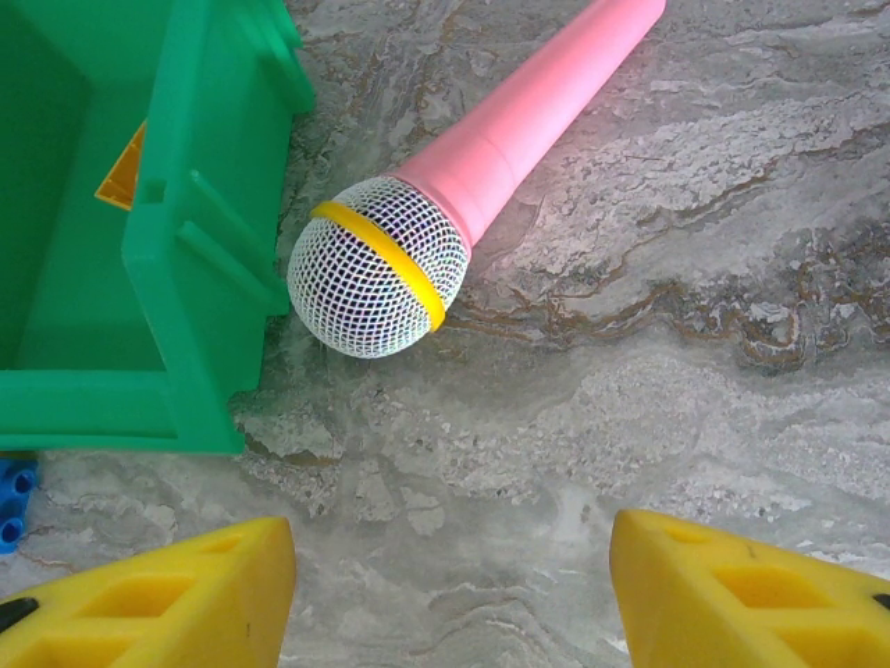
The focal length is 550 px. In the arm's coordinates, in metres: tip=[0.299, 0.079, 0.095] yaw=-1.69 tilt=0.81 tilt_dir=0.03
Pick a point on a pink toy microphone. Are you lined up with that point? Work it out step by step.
Pink toy microphone: at (381, 251)
Where the gripper would land if lowered straight down: (495, 538)
Error right in the image ≈ -0.022 m
Error up in the image ≈ 0.074 m
Image right, in the arm's axes = (cos(yaw), sin(yaw)) = (cos(-1.69), sin(-1.69)) = (-0.119, -0.993)
Image up, in the arm's axes = (-sin(yaw), cos(yaw)) = (0.993, -0.119)
Move = error right · image right + error up · image up = -0.022 · (-0.119, -0.993) + 0.074 · (0.993, -0.119) = (0.076, 0.013) m
Target = tip + move = (0.299, 0.079) + (0.076, 0.013) = (0.375, 0.092) m
Distance to move = √(0.076² + 0.013²) = 0.077 m
Lined up (within 0.02 m)? 0.077 ≥ 0.02, so no
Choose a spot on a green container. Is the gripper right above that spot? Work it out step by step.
Green container: at (156, 330)
Where the gripper would land if lowered straight down: (495, 538)
Error right in the image ≈ -0.076 m
Error up in the image ≈ 0.050 m
Image right, in the arm's axes = (cos(yaw), sin(yaw)) = (cos(-1.69), sin(-1.69)) = (-0.119, -0.993)
Image up, in the arm's axes = (-sin(yaw), cos(yaw)) = (0.993, -0.119)
Move = error right · image right + error up · image up = -0.076 · (-0.119, -0.993) + 0.050 · (0.993, -0.119) = (0.059, 0.070) m
Target = tip + move = (0.299, 0.079) + (0.059, 0.070) = (0.358, 0.149) m
Distance to move = √(0.059² + 0.070²) = 0.092 m
Lined up (within 0.02 m)? 0.092 ≥ 0.02, so no
